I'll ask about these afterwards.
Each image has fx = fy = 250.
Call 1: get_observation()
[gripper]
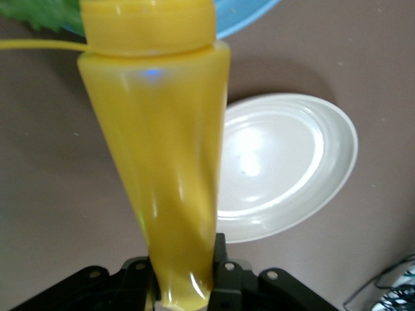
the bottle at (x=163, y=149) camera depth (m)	0.071
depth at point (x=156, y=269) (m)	0.117
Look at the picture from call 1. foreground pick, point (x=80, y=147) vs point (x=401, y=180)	point (x=80, y=147)
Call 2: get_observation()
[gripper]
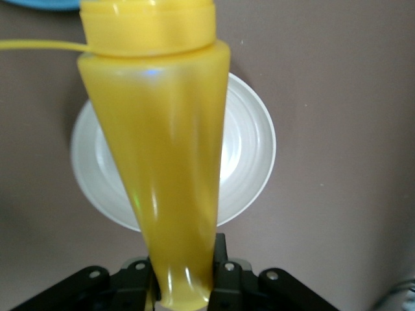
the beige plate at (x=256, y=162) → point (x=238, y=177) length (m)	0.028
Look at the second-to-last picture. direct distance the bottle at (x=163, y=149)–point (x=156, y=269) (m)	0.073
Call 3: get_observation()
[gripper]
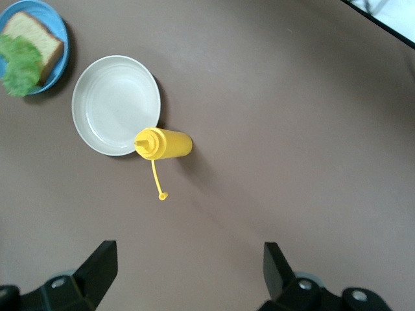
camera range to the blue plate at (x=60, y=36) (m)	0.532
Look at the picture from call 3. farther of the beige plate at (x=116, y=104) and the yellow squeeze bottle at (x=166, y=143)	beige plate
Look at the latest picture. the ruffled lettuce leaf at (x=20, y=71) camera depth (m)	0.524
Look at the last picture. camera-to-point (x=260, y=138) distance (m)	0.460
